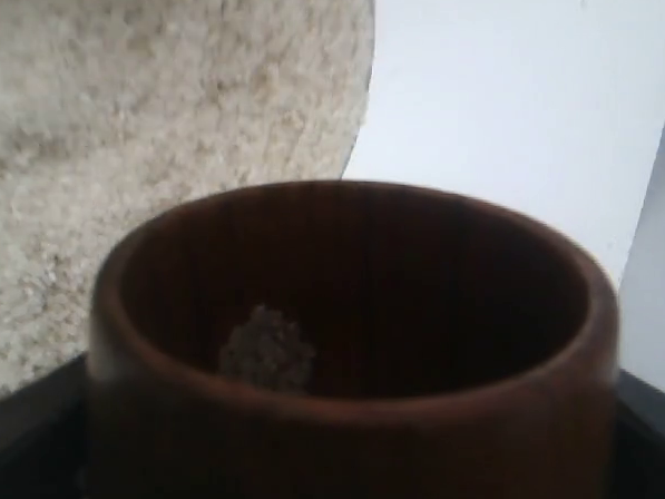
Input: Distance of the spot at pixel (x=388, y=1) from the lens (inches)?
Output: 8.4 inches
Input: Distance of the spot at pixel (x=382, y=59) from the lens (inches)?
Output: 8.9 inches
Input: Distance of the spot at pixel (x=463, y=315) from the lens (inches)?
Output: 4.4 inches
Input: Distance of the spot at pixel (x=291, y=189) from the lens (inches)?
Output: 4.5 inches
